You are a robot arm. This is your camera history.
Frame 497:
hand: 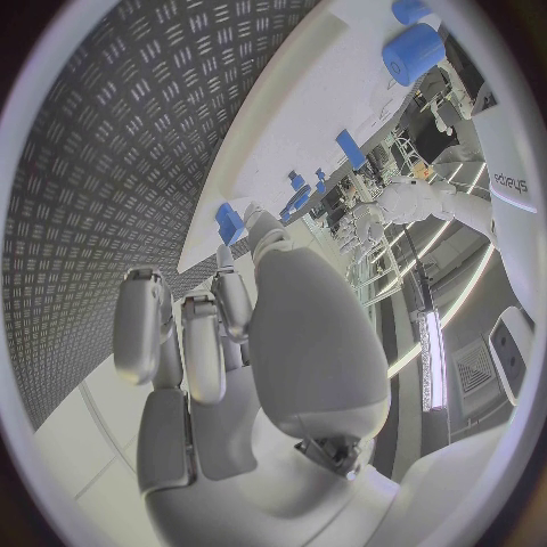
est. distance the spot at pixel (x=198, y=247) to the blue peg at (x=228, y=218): 64 millimetres
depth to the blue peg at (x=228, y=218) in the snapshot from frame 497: 130 millimetres
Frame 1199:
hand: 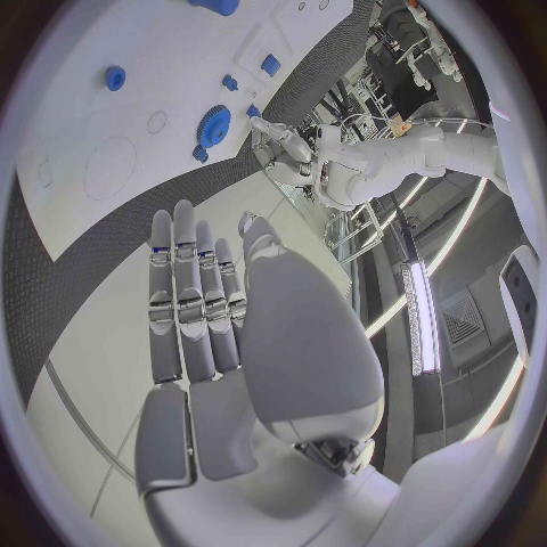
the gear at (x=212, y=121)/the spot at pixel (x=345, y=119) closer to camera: the gear at (x=212, y=121)
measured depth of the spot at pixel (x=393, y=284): 1999 millimetres
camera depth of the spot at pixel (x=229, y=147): 295 millimetres
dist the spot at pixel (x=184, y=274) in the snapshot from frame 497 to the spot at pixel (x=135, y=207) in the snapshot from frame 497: 151 millimetres
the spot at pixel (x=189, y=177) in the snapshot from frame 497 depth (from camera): 87 millimetres
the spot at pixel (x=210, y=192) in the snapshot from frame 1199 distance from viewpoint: 408 millimetres
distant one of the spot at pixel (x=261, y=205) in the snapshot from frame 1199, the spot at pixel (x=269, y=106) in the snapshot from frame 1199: the spot at pixel (x=261, y=205) in the snapshot from frame 1199
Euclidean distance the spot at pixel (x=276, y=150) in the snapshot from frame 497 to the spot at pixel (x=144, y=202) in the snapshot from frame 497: 94 millimetres
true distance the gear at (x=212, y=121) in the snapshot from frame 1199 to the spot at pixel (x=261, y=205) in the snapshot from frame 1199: 1153 millimetres
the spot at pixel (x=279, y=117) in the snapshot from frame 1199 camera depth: 359 millimetres
